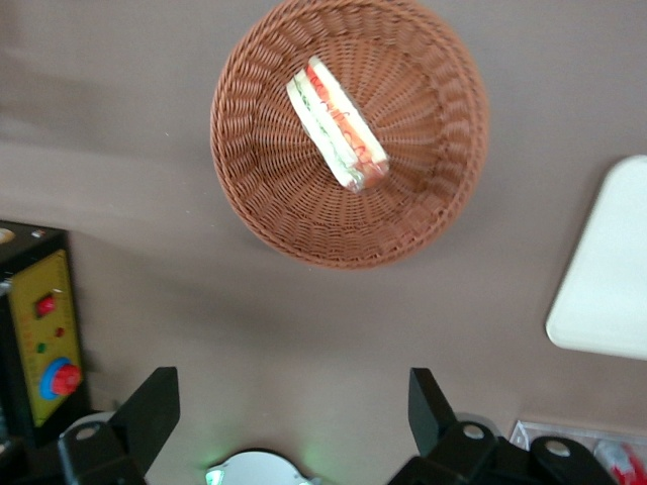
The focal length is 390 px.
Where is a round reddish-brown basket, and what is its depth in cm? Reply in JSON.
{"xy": [264, 192], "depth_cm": 48.2}
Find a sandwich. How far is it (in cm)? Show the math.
Pixel: (338, 140)
Edges: (311, 140), (357, 110)
Apparent span = sqrt((357 - 311)^2 + (140 - 110)^2) = 55 px
Real span ≈ 5.2 cm
Distance from the camera = focal length * real span / apparent span = 390 * 5.2 / 55 = 36.9 cm
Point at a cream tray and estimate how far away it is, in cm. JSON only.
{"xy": [607, 282], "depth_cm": 51.4}
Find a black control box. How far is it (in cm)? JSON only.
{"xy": [39, 333], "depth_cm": 50.6}
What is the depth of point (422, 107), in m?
0.441
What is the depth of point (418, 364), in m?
0.585
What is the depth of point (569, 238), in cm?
49.7
